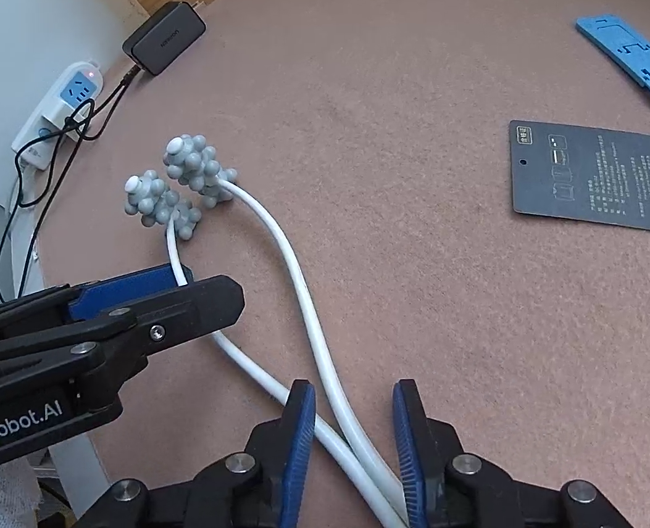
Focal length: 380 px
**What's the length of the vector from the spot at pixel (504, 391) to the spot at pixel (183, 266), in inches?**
About 6.0 in, straight-line.

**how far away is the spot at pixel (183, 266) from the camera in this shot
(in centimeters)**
18.1 cm.

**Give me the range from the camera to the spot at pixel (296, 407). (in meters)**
Depth: 0.102 m.

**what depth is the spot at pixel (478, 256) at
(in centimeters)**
I'd say 13.4 cm.

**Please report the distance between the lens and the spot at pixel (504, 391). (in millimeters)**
It's roughly 113 mm from the lens.

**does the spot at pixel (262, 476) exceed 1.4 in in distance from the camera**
Yep.

